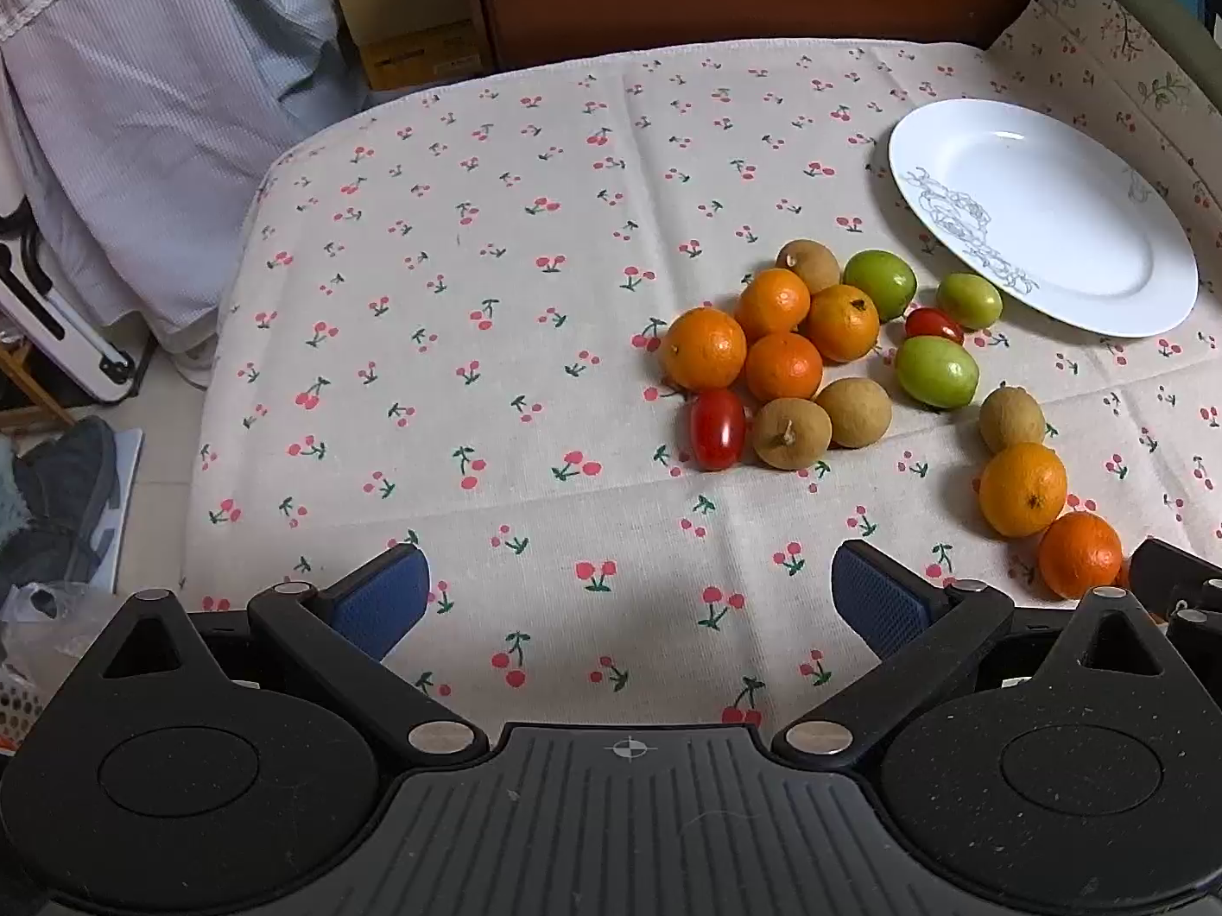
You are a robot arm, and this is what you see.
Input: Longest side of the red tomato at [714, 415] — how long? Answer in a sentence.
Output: Based on the photo, the length of the red tomato at [714, 415] is estimated at 0.029 metres.
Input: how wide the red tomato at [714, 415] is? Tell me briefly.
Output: Width-wise, the red tomato at [714, 415] comes in at 0.020 metres.
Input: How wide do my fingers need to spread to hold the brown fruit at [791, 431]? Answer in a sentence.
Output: The true width of the brown fruit at [791, 431] is 0.028 metres.
